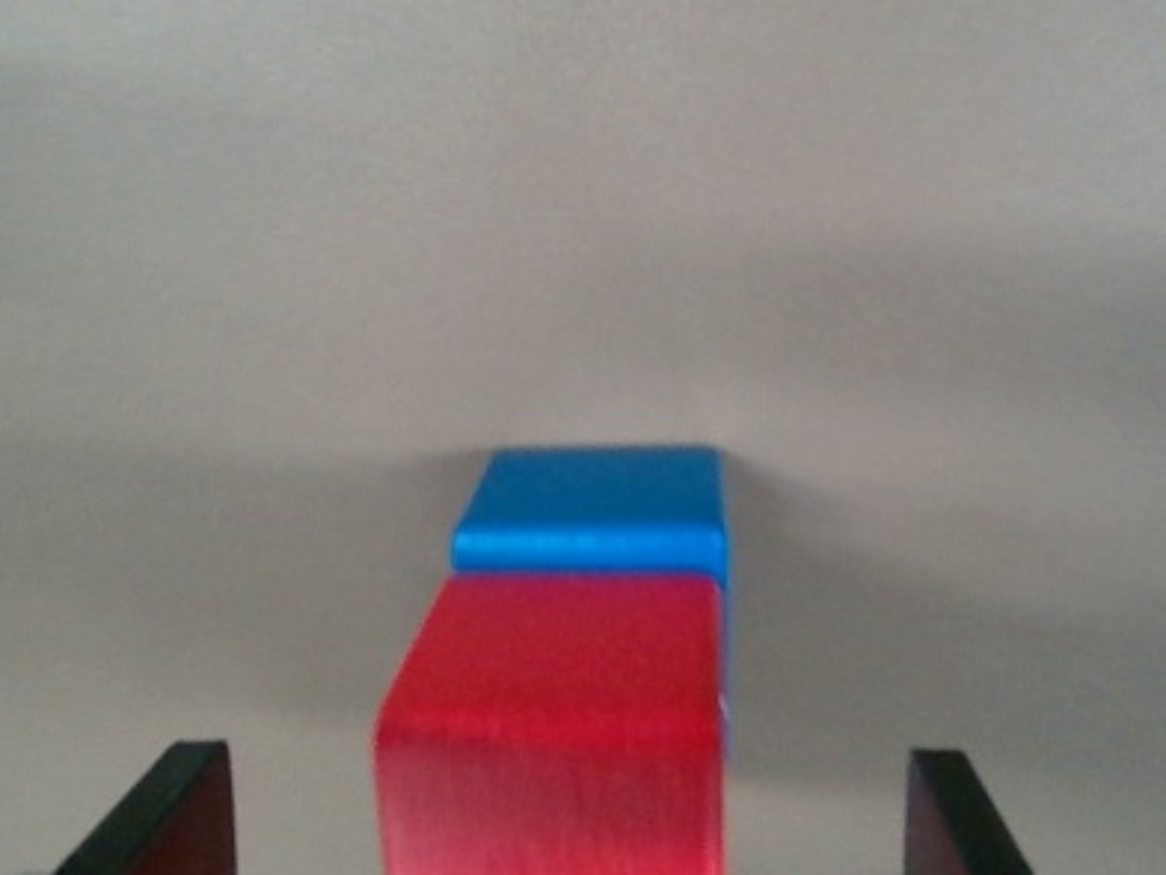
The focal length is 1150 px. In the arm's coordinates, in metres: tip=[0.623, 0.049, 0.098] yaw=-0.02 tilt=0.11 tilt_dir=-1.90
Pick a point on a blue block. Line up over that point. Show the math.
Blue block: pixel (585, 505)
Where the gripper would land: (581, 778)
Gap right in the picture ≈ -0.004 m
Gap up in the picture ≈ 0.020 m
Picture right, in the arm's axes = (cos(yaw), sin(yaw)) = (cos(-0.02), sin(-0.02)) = (1.000, -0.020)
Picture up, in the arm's axes = (-sin(yaw), cos(yaw)) = (0.020, 1.000)
Move = gap right × picture right + gap up × picture up = -0.004 × (1.000, -0.020) + 0.020 × (0.020, 1.000) = (-0.004, 0.020) m
Target = tip + move = (0.623, 0.049) + (-0.004, 0.020) = (0.619, 0.069) m
Length of the move = √((-0.004)² + 0.020²) = 0.02040 m
Lined up already (within 0.02 m)? 0.02040 ≥ 0.02, so no
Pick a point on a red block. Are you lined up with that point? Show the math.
Red block: pixel (547, 740)
Where the gripper would land: (581, 778)
Gap right in the picture ≈ -0.004 m
Gap up in the picture ≈ 0.011 m
Picture right, in the arm's axes = (cos(yaw), sin(yaw)) = (cos(-0.02), sin(-0.02)) = (1.000, -0.020)
Picture up, in the arm's axes = (-sin(yaw), cos(yaw)) = (0.020, 1.000)
Move = gap right × picture right + gap up × picture up = -0.004 × (1.000, -0.020) + 0.011 × (0.020, 1.000) = (-0.004, 0.011) m
Target = tip + move = (0.623, 0.049) + (-0.004, 0.011) = (0.619, 0.060) m
Length of the move = √((-0.004)² + 0.011²) = 0.012 m
Lined up (within 0.02 m)? 0.012 < 0.02, so yes
